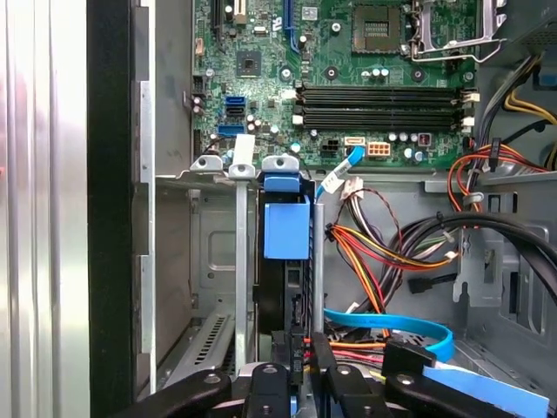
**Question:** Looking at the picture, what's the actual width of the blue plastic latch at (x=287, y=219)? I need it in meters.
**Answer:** 0.021m

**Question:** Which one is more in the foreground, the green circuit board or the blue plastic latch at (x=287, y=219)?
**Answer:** the blue plastic latch

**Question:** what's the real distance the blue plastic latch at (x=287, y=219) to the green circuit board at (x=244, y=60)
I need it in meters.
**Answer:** 0.193m

